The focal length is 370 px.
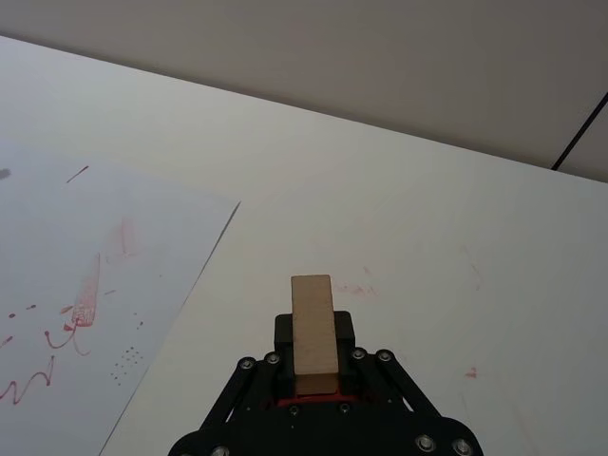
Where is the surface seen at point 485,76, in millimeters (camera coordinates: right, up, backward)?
(147, 124, -303)

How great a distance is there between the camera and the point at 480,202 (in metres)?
0.305

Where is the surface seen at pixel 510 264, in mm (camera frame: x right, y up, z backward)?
(150, -27, -272)

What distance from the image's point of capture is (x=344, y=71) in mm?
334

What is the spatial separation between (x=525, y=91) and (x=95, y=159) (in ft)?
1.155

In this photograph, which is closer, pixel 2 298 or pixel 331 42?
pixel 2 298

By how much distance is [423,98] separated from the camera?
332 millimetres

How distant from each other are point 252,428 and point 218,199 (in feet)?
0.664

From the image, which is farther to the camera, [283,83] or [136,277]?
[283,83]

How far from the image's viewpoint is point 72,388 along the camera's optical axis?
0.193 m

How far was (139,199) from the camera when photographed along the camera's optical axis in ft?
0.904

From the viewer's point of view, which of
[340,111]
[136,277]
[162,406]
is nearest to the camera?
[162,406]

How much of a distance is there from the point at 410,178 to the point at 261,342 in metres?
0.185

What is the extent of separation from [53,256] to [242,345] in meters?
0.139

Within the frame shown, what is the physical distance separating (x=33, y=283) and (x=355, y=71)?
0.961 feet

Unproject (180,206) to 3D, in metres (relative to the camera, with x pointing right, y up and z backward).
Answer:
(-0.092, 0.016, -0.275)

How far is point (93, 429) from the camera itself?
0.182 meters

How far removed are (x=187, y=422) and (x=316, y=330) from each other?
0.314 feet

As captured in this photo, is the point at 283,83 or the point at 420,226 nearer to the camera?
the point at 420,226

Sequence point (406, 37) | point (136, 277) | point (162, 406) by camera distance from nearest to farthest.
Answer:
point (162, 406) < point (136, 277) < point (406, 37)

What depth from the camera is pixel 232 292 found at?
0.238 metres

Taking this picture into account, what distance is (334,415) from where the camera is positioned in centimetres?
10.6

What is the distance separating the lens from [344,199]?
0.966ft
